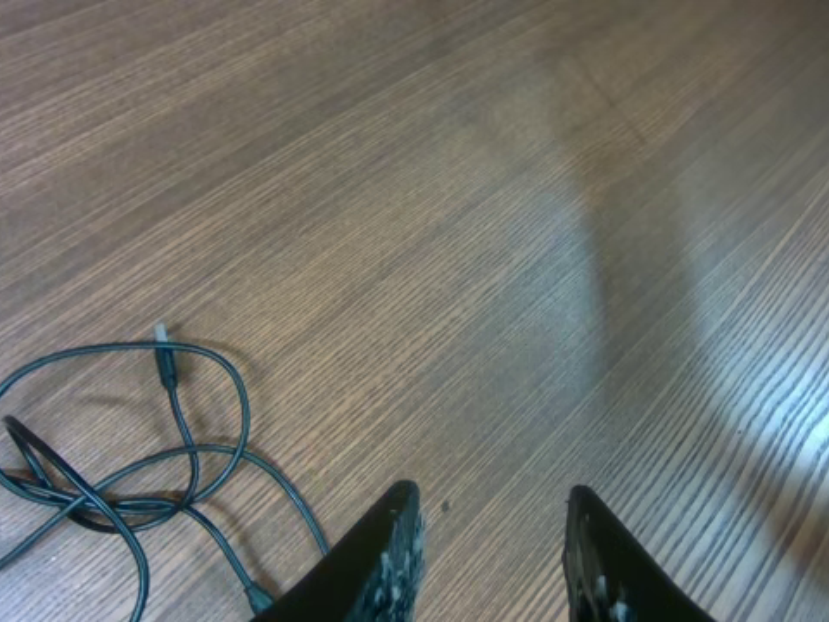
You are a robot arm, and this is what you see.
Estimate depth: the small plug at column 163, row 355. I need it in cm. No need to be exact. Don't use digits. Twenty-seven centimetres
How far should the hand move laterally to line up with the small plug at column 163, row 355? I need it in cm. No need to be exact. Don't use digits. Left: sixteen centimetres
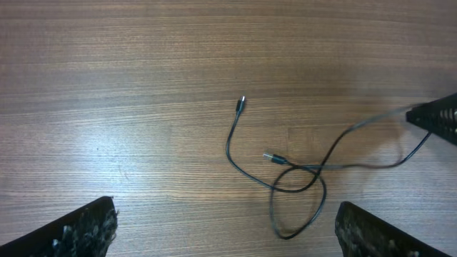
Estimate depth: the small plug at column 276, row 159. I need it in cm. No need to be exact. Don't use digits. Thirty-two centimetres
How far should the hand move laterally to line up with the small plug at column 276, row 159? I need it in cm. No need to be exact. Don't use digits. Right: seven centimetres
